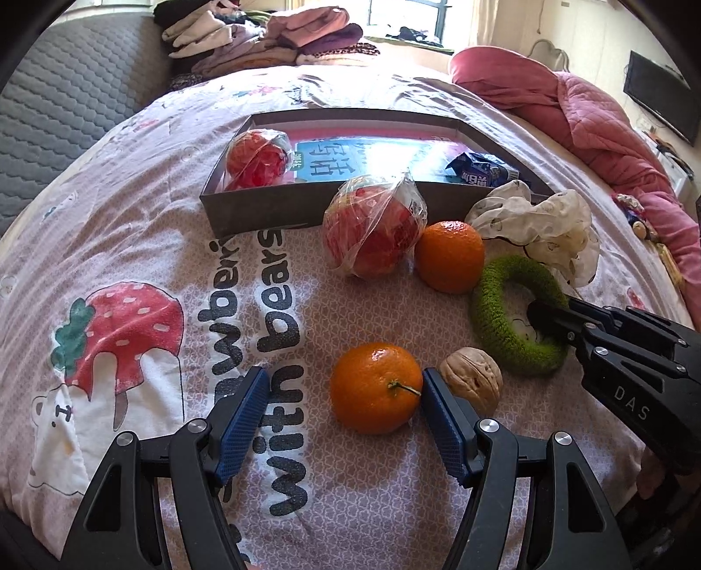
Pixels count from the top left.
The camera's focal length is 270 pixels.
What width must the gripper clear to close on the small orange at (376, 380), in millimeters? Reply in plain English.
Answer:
A grasp on the small orange at (376, 380) requires a jaw opening of about 36 millimeters.
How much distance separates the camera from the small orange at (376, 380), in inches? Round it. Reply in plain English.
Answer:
The small orange at (376, 380) appears at a camera distance of 4 inches.
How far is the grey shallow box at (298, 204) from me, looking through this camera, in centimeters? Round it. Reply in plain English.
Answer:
Looking through the camera, the grey shallow box at (298, 204) is about 16 centimeters away.
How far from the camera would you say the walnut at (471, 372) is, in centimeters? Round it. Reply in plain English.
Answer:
Measured from the camera, the walnut at (471, 372) is 10 centimeters away.
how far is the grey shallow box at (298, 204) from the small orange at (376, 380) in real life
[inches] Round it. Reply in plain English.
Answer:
The distance separating the small orange at (376, 380) and the grey shallow box at (298, 204) is roughly 5 inches.
